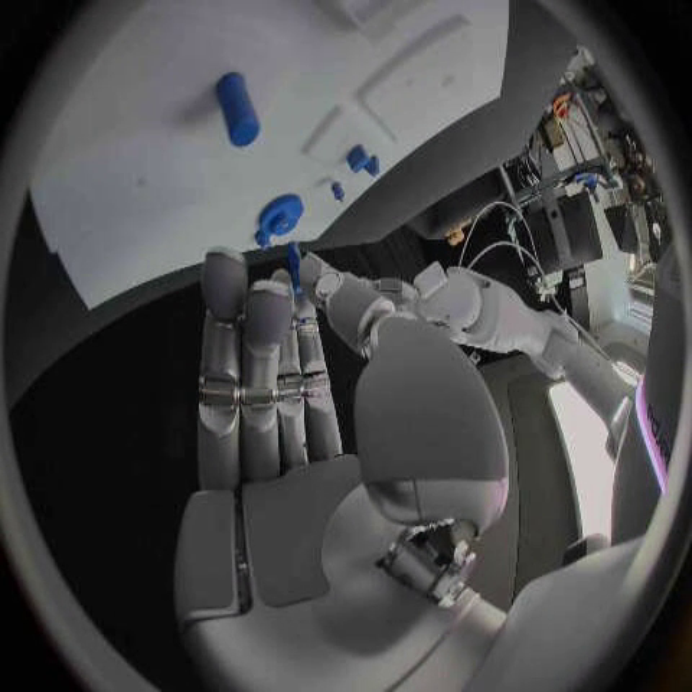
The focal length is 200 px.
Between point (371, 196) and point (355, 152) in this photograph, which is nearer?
point (355, 152)

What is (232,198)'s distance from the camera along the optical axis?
15.8 centimetres

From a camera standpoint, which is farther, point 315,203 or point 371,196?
point 371,196

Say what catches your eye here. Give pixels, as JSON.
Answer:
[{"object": "small blue peg", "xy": [293, 264]}]

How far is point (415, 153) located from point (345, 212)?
0.163 m

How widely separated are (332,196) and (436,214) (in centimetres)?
127.5

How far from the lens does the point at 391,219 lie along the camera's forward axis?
0.540 m

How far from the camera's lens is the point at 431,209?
1166 mm

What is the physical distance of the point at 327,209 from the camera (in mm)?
299

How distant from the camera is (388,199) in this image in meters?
0.383

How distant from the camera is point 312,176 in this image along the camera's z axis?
0.198 m

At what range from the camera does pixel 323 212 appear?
0.992 ft

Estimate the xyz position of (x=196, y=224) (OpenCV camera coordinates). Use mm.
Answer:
(-147, -100, 152)

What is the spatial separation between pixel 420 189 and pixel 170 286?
532 mm

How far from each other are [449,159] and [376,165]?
22.4cm

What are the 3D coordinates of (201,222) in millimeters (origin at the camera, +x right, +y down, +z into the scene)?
(-144, -102, 155)

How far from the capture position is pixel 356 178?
24.3cm

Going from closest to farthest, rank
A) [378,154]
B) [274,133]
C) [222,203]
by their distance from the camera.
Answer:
[274,133] → [222,203] → [378,154]
